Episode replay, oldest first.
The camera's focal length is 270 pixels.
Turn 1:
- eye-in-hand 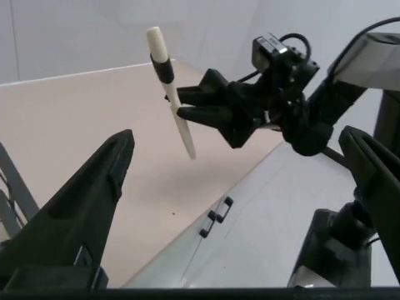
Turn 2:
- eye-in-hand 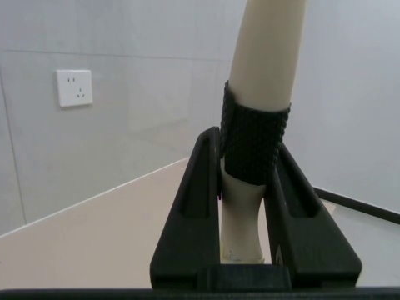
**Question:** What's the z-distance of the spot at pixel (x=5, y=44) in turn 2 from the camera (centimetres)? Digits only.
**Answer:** 49.2

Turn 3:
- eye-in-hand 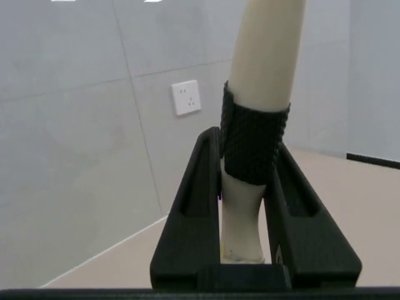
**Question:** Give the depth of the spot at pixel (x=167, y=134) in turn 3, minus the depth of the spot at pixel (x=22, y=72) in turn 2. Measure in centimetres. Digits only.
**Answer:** 15.3

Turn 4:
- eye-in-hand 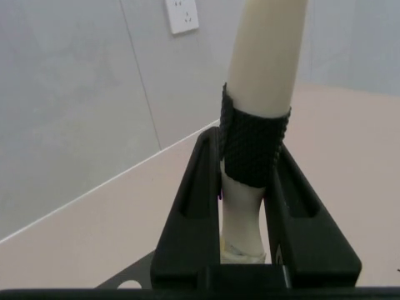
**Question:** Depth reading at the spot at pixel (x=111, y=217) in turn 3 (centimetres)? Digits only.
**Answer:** 63.3

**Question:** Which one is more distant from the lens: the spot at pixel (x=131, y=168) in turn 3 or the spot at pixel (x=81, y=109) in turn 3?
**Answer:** spot at pixel (x=131, y=168) in turn 3

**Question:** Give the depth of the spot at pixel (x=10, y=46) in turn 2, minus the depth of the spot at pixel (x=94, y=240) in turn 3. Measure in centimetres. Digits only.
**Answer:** -12.2

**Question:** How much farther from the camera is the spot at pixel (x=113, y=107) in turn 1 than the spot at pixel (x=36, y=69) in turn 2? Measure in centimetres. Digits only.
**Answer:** 28.2

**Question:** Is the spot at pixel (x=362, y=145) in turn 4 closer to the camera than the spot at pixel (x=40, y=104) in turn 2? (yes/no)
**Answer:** No

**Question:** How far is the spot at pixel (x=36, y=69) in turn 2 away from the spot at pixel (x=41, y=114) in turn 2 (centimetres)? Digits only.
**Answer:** 8.5

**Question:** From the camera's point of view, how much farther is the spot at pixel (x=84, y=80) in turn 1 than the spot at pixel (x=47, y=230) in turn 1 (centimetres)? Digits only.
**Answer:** 83.1

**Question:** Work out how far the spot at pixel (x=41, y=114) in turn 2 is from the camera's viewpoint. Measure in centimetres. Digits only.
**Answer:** 57.1

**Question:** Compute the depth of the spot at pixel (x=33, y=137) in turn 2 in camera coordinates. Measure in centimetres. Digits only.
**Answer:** 57.4

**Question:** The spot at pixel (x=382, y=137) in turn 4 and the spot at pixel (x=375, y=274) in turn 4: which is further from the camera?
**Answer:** spot at pixel (x=382, y=137) in turn 4

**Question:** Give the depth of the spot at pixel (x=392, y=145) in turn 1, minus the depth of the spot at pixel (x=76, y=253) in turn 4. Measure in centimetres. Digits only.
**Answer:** -10.0

